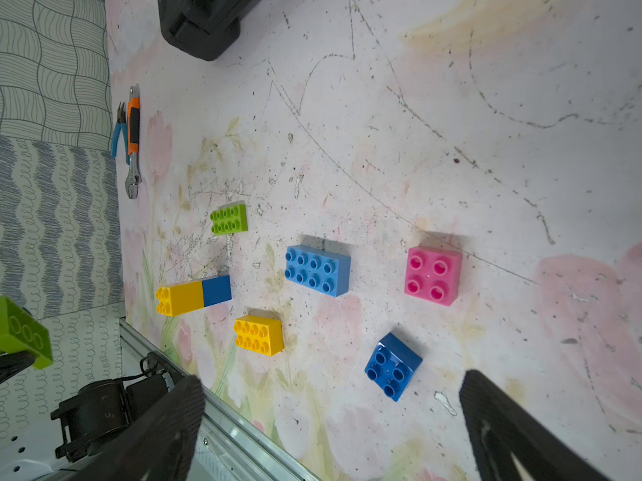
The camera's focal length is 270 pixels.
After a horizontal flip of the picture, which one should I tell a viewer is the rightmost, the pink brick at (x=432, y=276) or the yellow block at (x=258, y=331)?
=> the yellow block
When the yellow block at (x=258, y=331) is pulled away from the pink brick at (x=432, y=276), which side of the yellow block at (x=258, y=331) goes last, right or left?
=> right
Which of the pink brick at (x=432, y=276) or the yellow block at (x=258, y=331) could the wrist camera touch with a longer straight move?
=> the yellow block
